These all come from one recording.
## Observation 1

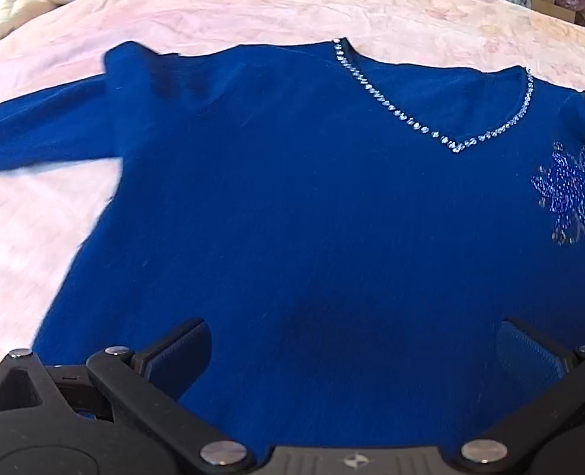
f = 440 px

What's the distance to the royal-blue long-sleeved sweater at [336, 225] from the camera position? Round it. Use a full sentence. Along the camera's viewing axis, the royal-blue long-sleeved sweater at [336, 225] is 0.24 m out.
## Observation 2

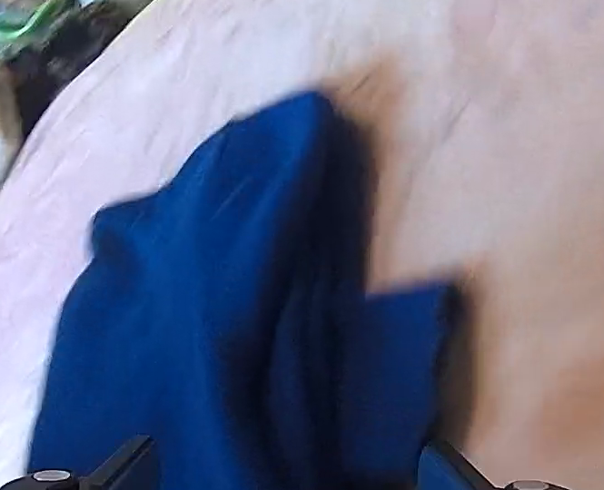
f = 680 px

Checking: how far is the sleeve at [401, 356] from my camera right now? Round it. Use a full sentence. The image puts the sleeve at [401, 356] at a depth of 0.20 m.
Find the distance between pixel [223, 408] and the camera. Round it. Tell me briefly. The scene depth at pixel [223, 408] is 0.21 m.
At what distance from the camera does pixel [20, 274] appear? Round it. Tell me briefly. The distance from the camera to pixel [20, 274] is 0.62 m.
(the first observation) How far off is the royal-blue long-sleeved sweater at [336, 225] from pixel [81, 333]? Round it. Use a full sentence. From pixel [81, 333] to the royal-blue long-sleeved sweater at [336, 225] it is 0.14 m.
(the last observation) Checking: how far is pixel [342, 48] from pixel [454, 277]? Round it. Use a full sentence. The segment joining pixel [342, 48] and pixel [454, 277] has a length of 0.18 m.
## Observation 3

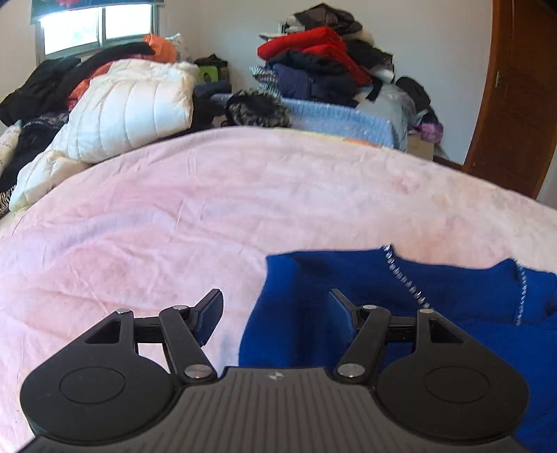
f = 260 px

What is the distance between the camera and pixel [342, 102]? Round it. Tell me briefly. Pixel [342, 102] has a depth from the camera of 1.33 m.
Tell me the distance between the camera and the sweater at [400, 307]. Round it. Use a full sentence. The camera sees the sweater at [400, 307] at a depth of 0.18 m.
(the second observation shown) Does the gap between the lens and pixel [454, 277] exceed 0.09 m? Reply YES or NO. YES
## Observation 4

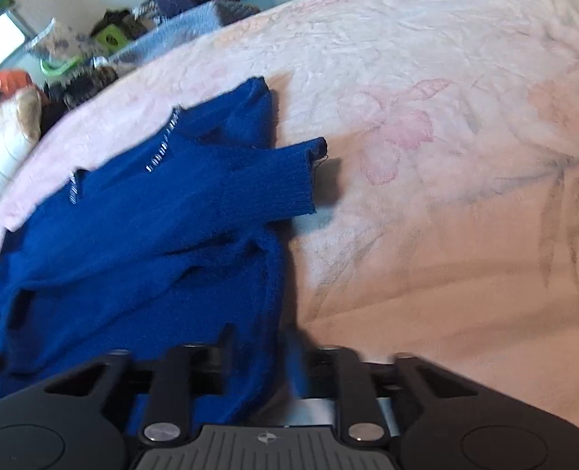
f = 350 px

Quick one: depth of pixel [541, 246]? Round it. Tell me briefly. The image puts pixel [541, 246] at a depth of 0.13 m.
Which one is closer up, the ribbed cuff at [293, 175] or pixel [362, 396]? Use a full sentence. Between the ribbed cuff at [293, 175] and pixel [362, 396], the lens is nearest to pixel [362, 396].
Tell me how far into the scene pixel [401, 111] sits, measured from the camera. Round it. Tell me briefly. Measured from the camera, pixel [401, 111] is 0.21 m away.
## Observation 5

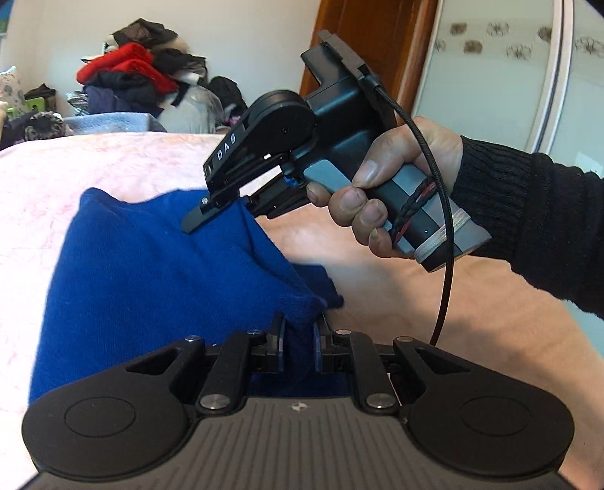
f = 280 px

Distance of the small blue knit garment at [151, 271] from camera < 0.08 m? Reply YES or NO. NO
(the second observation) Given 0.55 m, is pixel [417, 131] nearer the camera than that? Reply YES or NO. YES
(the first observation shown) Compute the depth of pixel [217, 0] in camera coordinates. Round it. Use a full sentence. Seen from the camera, pixel [217, 0] lies at a depth of 0.47 m.
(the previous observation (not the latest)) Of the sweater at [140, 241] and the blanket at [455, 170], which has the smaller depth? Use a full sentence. Weighing the sweater at [140, 241] against the blanket at [455, 170] for camera distance, the nearer is the blanket.
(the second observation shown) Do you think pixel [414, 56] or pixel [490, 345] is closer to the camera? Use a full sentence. Between pixel [414, 56] and pixel [490, 345], the one more in the foreground is pixel [490, 345].
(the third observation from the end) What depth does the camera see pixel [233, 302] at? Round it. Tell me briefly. The distance between the lens and pixel [233, 302] is 0.20 m.
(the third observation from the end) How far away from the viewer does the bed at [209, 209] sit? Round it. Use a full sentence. Relative to the camera, the bed at [209, 209] sits at a depth of 0.28 m.
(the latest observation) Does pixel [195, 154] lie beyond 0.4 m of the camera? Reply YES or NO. YES
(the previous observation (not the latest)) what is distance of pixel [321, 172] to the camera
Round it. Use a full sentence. From where the picture was taken, pixel [321, 172] is about 0.21 m away.
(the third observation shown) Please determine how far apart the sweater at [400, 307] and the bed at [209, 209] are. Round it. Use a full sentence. distance from the sweater at [400, 307] to the bed at [209, 209] is roughly 0.21 m
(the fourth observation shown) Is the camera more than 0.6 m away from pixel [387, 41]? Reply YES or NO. NO
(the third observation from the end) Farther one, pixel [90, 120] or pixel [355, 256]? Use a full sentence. Out of pixel [90, 120] and pixel [355, 256], the one further from the camera is pixel [90, 120].
